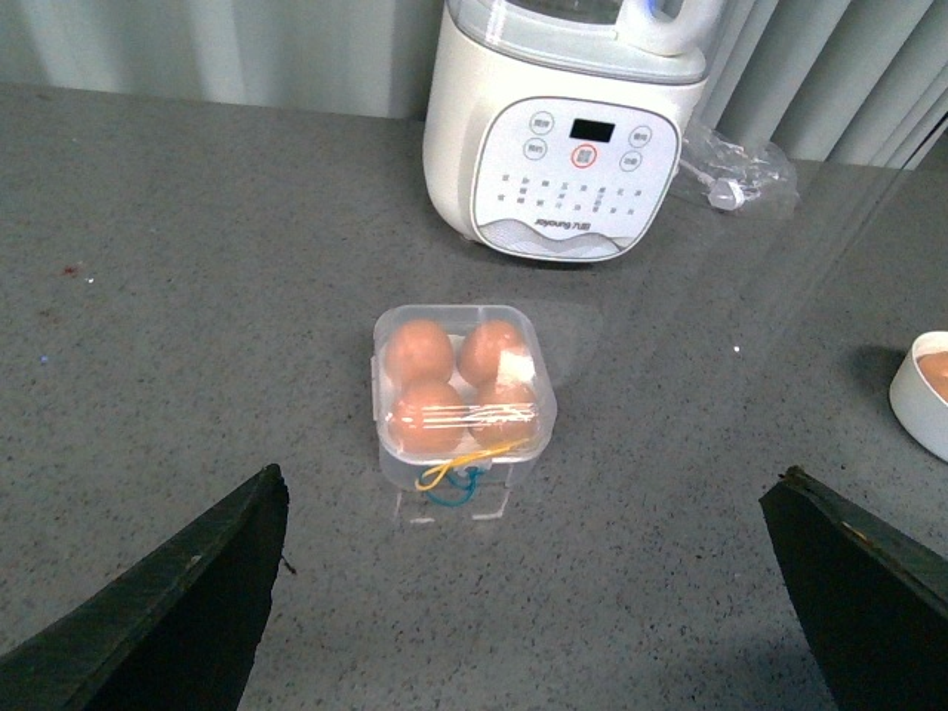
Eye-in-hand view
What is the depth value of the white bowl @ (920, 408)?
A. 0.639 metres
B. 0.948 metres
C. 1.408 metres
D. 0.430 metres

D.

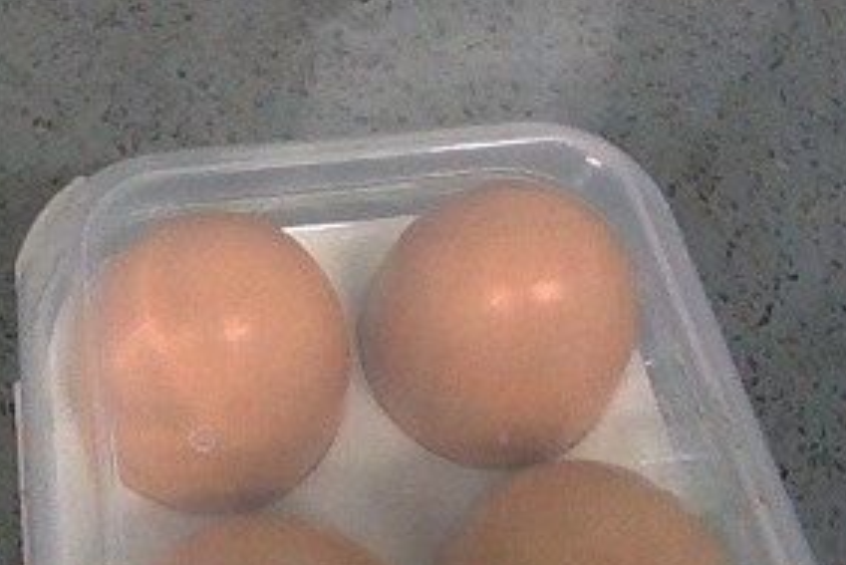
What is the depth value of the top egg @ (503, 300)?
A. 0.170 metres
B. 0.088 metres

A.

